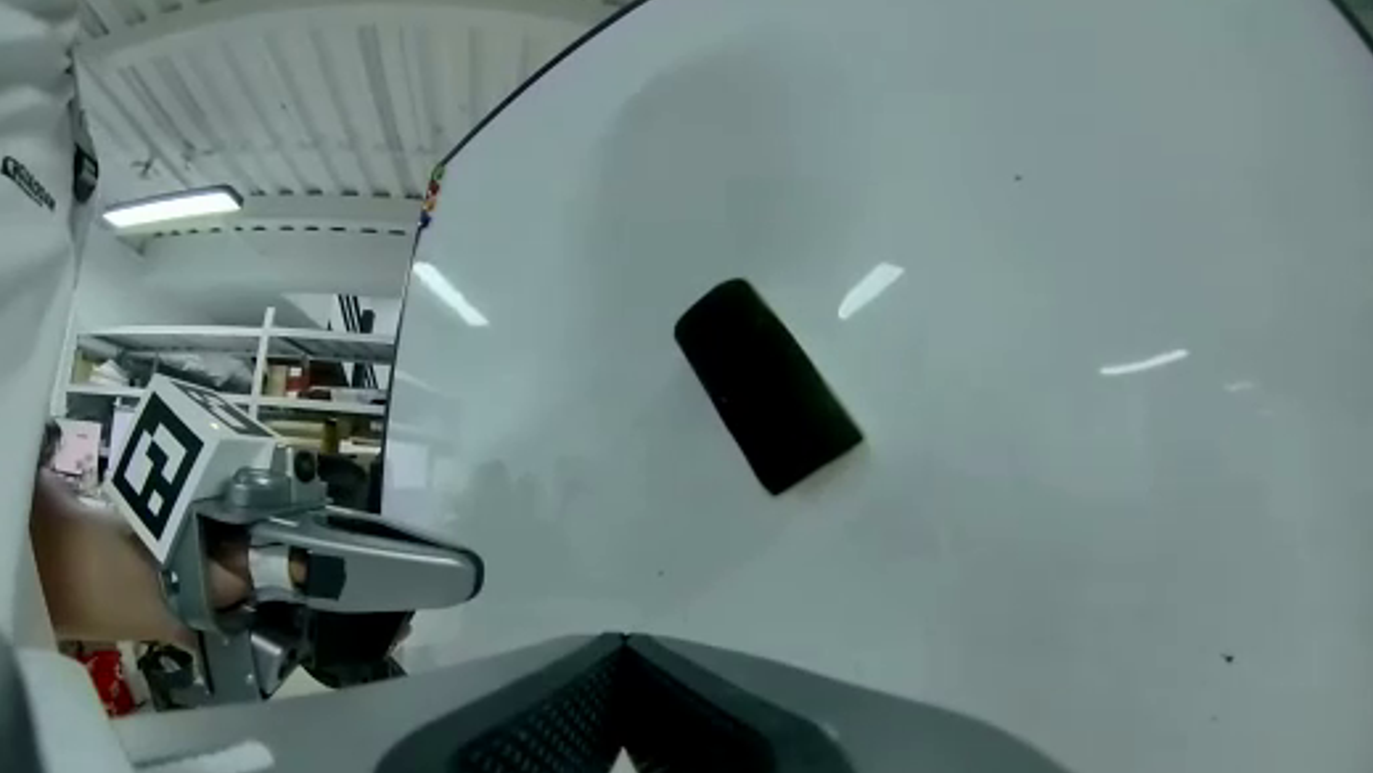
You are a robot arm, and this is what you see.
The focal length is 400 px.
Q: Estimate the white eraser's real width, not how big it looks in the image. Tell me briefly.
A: I'd need a view that shows the white eraser, and this one doesn't.
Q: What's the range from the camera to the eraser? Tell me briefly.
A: It's about 22.6 centimeters away.
